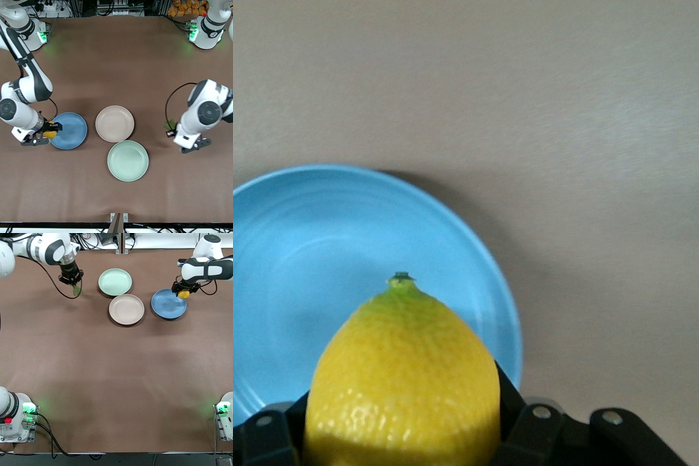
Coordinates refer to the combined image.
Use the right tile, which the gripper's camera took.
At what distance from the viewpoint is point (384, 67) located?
0.198m

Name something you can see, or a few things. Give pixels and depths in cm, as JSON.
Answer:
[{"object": "lemon", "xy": [405, 385], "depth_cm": 9.5}, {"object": "blue plate", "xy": [257, 280], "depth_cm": 21.1}]

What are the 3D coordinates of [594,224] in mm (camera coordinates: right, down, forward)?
(69, -4, 207)

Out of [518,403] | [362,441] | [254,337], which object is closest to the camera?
[362,441]

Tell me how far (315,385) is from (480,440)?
0.161 feet

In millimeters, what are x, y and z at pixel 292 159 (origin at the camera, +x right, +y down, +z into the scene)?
(-100, -42, 209)

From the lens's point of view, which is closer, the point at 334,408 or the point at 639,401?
the point at 334,408

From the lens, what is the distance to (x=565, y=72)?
0.194 metres

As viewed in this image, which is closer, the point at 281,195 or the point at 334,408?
the point at 334,408

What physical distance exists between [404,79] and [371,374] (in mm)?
157

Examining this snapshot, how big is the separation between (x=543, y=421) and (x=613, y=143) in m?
0.146

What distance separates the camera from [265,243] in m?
0.206

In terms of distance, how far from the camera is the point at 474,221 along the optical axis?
0.210 metres

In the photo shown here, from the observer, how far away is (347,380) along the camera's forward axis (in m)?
0.098

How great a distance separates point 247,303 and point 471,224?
0.140 metres

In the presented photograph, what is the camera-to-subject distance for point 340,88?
20.1cm

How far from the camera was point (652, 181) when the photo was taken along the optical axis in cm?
20.1

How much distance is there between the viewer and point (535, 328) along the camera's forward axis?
21.8 cm
